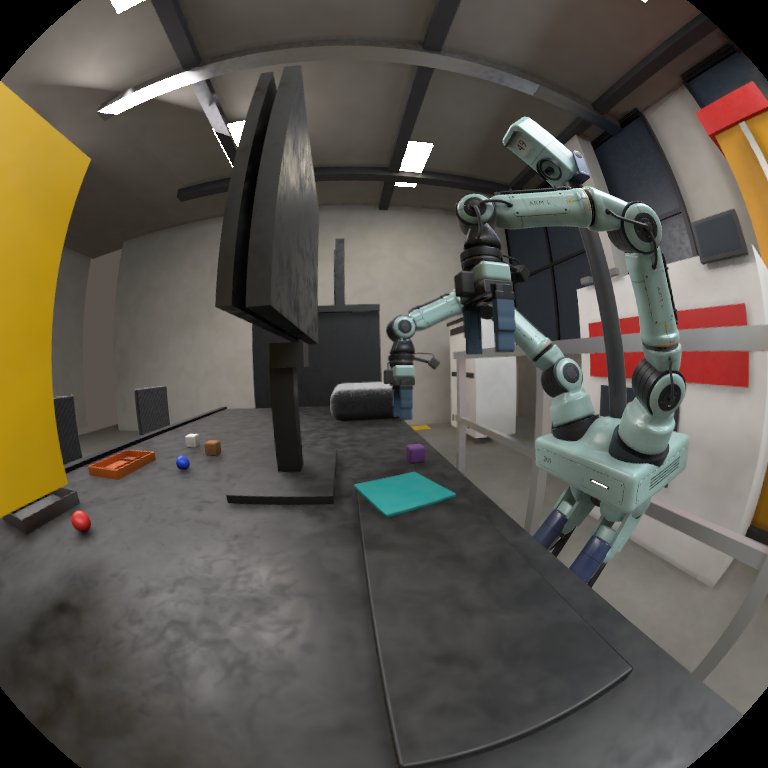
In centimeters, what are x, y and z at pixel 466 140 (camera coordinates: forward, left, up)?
(282.0, -107.7, 317.7)

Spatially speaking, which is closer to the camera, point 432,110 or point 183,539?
point 183,539

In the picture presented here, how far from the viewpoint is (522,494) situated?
6.765 feet

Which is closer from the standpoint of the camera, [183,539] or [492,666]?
[492,666]

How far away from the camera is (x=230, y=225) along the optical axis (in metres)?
0.295

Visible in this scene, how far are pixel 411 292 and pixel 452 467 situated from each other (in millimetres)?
4609

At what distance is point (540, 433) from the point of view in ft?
4.203

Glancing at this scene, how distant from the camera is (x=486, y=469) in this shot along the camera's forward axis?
2705 mm

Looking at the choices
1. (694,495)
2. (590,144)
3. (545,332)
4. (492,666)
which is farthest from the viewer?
(545,332)

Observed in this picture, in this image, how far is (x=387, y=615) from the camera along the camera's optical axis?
207mm

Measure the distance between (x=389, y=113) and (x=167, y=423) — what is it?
3.994 meters

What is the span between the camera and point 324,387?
176.7 centimetres

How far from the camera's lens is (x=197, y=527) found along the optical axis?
35.9cm

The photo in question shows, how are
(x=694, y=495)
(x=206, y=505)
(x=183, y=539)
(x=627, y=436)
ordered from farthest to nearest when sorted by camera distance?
(x=694, y=495) > (x=627, y=436) > (x=206, y=505) > (x=183, y=539)

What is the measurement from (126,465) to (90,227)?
251.17 inches

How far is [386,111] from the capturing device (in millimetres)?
2351

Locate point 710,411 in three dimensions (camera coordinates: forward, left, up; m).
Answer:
(0.741, -1.491, -0.126)

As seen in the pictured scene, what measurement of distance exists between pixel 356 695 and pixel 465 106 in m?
4.051

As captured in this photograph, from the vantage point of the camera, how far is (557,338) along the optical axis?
3.887m

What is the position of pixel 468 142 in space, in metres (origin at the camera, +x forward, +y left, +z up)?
(2.857, -1.113, 3.181)

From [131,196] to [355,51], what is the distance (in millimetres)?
4065

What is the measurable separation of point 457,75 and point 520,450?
11.383 ft
